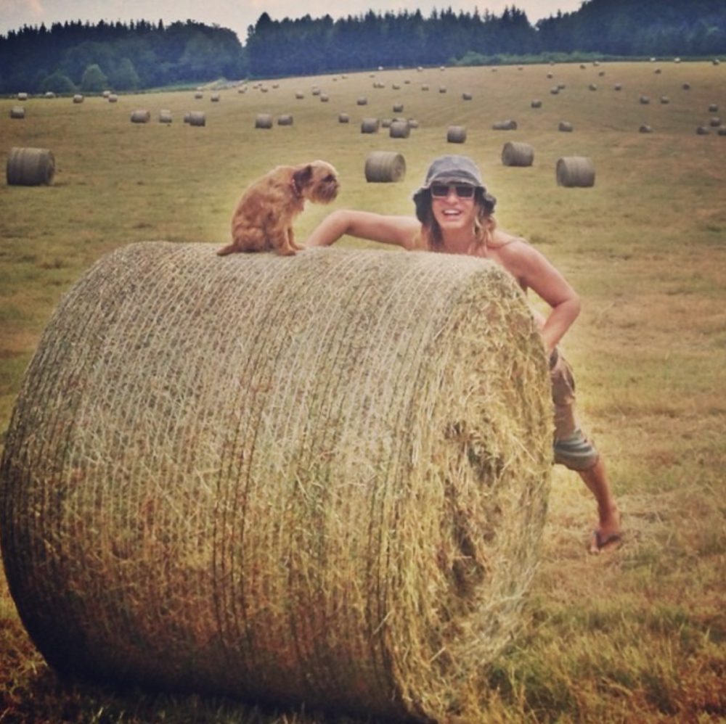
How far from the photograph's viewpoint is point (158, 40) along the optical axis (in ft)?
97.1

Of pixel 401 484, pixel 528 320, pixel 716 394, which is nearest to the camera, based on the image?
pixel 401 484

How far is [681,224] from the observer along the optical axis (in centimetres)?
1750

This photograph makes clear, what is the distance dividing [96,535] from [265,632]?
0.71 metres

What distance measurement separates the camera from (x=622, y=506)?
662 cm

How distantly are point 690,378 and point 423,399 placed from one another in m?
5.71

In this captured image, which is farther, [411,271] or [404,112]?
[404,112]

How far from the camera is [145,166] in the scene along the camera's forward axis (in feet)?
82.4

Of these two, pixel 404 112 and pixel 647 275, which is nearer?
pixel 647 275

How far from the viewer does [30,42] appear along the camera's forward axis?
13953 mm

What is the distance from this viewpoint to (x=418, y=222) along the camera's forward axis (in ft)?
19.3

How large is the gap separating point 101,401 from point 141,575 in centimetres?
66

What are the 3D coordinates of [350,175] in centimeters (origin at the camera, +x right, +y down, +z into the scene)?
(-27, -392, 2391)

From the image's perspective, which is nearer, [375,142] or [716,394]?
[716,394]

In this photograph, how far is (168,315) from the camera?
14.3 feet

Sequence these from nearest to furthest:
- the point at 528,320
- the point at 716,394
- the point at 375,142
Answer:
1. the point at 528,320
2. the point at 716,394
3. the point at 375,142

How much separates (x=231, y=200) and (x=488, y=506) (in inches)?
594

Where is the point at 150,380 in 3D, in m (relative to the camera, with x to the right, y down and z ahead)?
(-0.78, 0.07, 4.18)

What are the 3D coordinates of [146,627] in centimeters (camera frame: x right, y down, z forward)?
(-78, 96, 412)

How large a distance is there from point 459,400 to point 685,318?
741 cm

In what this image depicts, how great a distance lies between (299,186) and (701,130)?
32.2 metres

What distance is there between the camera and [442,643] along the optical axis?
14.4 feet

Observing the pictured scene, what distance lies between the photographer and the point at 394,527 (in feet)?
12.5
